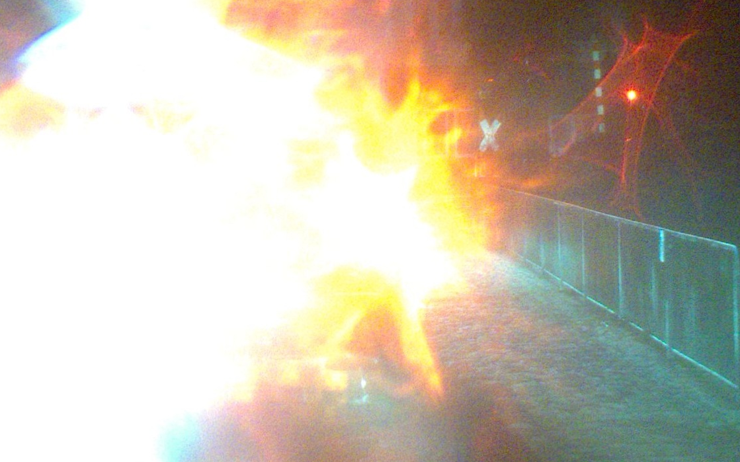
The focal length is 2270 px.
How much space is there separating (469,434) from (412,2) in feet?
199

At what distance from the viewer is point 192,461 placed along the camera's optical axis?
43.5ft

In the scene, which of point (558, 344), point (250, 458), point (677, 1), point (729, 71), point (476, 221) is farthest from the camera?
point (476, 221)

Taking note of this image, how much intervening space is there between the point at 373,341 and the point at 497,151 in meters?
37.2

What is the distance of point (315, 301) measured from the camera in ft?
43.4

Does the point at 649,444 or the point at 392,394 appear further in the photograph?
the point at 392,394

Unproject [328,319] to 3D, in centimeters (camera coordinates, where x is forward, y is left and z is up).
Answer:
(1322, 24, -51)

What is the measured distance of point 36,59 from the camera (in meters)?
60.0

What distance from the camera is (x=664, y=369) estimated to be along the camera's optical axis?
15563 mm

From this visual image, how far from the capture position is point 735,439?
40.1 feet

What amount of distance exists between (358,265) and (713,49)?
18.8m

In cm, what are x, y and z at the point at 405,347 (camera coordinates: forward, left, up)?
(1329, -21, -68)

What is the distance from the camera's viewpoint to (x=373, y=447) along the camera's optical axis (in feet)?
42.9

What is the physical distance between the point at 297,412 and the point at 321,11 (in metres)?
60.5

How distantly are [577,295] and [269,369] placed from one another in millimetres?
9340

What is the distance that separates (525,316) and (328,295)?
7865 millimetres

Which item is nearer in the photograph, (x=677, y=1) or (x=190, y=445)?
(x=190, y=445)

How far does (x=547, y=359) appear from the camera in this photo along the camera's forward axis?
16.1 metres

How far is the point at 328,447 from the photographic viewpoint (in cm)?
1320

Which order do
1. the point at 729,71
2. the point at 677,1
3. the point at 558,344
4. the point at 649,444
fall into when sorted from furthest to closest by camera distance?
the point at 677,1 → the point at 729,71 → the point at 558,344 → the point at 649,444

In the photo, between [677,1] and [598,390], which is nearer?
[598,390]

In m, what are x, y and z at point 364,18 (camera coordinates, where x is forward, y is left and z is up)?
(72.95, 0.20, 6.79)

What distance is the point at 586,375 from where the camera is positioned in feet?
49.7
